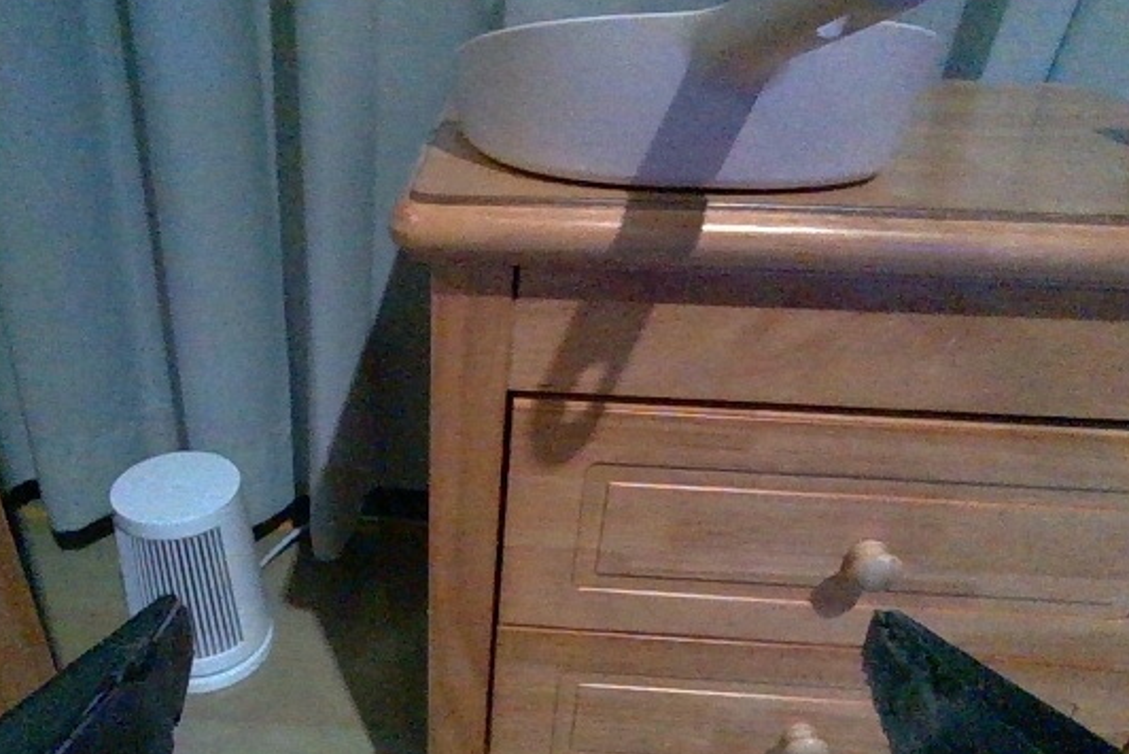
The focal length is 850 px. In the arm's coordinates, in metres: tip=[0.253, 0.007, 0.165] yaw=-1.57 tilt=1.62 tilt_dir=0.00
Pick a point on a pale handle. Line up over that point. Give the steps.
Pale handle: pixel (873, 570)
Going straight down, the gripper lands: below the picture
Error right in the picture ≈ 0.208 m
Error up in the picture ≈ 0.269 m
Picture right, in the arm's axes = (cos(yaw), sin(yaw)) = (cos(-1.57), sin(-1.57)) = (0.001, -1.000)
Picture up, in the arm's axes = (-sin(yaw), cos(yaw)) = (1.000, 0.001)
Move = error right × picture right + error up × picture up = 0.208 × (0.001, -1.000) + 0.269 × (1.000, 0.001) = (0.269, -0.208) m
Goal = tip + move = (0.253, 0.007) + (0.269, -0.208) = (0.522, -0.201) m
Distance to move = √(0.269² + (-0.208)²) = 0.340 m
Lined up already (within 0.02 m)? 0.340 ≥ 0.02, so no
